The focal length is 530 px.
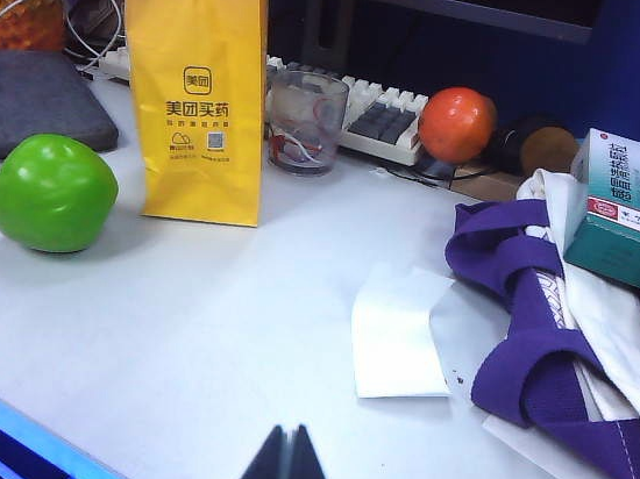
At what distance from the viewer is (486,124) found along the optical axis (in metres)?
0.538

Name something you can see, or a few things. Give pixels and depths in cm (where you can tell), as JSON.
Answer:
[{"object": "glass cup", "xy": [307, 121]}, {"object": "bag", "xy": [197, 80], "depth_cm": 38.3}, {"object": "apple", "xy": [51, 193], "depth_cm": 34.7}]

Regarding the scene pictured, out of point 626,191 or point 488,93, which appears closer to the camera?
point 626,191

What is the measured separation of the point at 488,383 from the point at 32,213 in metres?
0.299

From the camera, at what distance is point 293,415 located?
0.964 feet

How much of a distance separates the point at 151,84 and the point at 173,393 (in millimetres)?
217

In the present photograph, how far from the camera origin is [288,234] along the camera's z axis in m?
0.454

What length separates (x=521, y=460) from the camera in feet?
0.938

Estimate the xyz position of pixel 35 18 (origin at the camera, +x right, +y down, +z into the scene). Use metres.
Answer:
(-0.361, -0.282, 0.682)

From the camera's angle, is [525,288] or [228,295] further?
[228,295]

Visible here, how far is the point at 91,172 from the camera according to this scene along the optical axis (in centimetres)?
36.6

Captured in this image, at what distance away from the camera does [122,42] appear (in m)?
0.766

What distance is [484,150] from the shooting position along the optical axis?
0.565 m

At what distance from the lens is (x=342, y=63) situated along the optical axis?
0.702 metres

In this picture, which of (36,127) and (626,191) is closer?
(626,191)

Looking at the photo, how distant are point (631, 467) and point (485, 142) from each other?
14.29 inches

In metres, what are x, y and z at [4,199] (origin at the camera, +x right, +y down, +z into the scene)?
(-0.200, -0.026, 0.344)

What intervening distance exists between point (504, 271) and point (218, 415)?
0.207 metres
